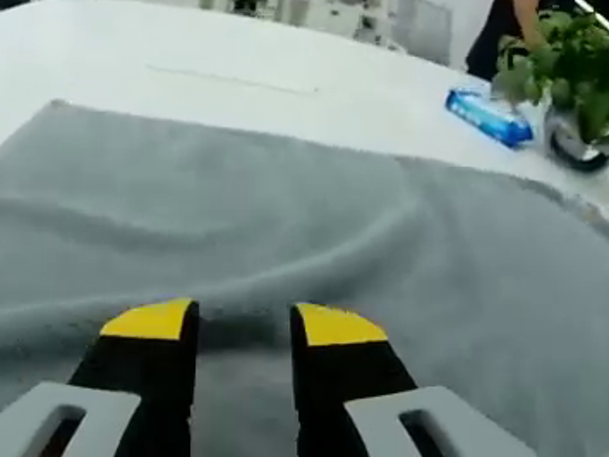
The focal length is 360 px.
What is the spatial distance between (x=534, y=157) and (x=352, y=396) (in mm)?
627

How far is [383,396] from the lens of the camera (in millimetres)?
76

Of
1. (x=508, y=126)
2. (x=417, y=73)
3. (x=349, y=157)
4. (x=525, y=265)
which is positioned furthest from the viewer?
(x=417, y=73)

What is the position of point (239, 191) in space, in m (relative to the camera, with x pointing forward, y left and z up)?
(0.266, 0.048, 0.027)

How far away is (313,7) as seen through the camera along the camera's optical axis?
7.633 ft

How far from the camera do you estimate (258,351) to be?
166 millimetres

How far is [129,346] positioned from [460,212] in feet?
1.003

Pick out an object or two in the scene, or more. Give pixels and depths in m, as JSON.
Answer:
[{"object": "towel", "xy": [241, 253], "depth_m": 0.216}]

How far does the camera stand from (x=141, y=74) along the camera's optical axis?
402mm

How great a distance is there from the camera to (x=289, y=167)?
31.5cm

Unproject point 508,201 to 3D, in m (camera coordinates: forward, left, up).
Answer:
(0.371, -0.235, 0.018)

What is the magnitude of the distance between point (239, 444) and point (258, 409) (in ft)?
0.063

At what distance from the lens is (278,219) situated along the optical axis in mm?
255

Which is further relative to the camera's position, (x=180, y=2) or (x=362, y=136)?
(x=180, y=2)

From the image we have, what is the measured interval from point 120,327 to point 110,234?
0.402ft

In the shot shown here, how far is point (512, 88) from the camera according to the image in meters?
0.585

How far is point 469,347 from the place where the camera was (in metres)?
0.202

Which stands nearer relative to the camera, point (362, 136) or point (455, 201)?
point (455, 201)
